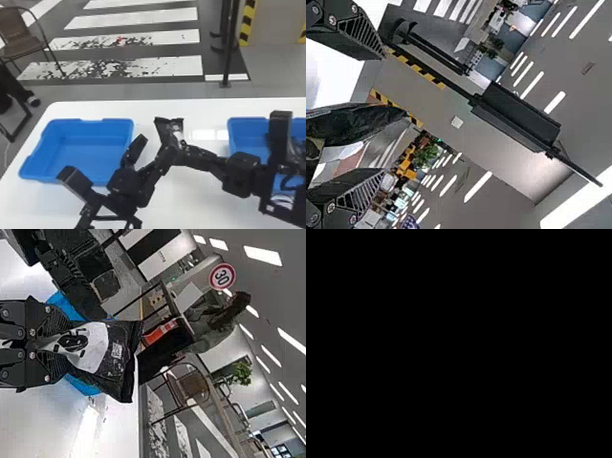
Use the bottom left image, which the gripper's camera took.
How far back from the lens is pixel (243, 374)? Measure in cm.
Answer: 640 centimeters or so.
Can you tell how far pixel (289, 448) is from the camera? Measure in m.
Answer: 5.66 meters or so.
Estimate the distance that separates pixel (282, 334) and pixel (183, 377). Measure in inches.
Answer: The distance is about 121 inches.
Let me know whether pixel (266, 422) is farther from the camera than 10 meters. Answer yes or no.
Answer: no
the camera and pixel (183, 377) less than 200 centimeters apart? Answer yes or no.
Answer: no
